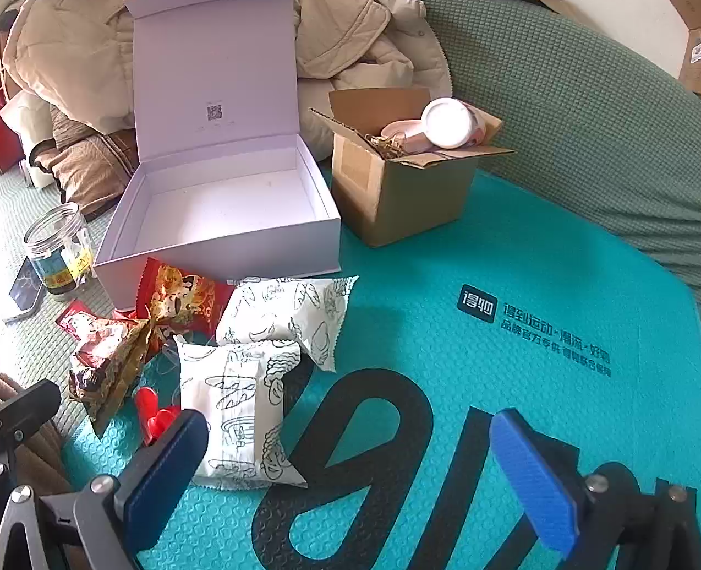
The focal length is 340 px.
Question: Range to the point at (155,96) (centimetres)?
Answer: 34.3

Question: By how much does the camera's distance to the point at (151,125) exceed its distance to the point at (73,407) (centimetres)?
Answer: 15.8

Question: Distance of the printed pouches seen at (252,389) from camera < 40 cm? True or false?
Answer: true

Question: is the point at (446,562) more distant from the lens than the point at (608,297)
True or false?
Answer: false

Question: dist the printed pouches seen at (252,389) to the point at (446,562) (centimetres)?
Answer: 16.7

Question: Is distance camera to the point at (503,301) smaller than 50 cm? True or false?
Answer: true

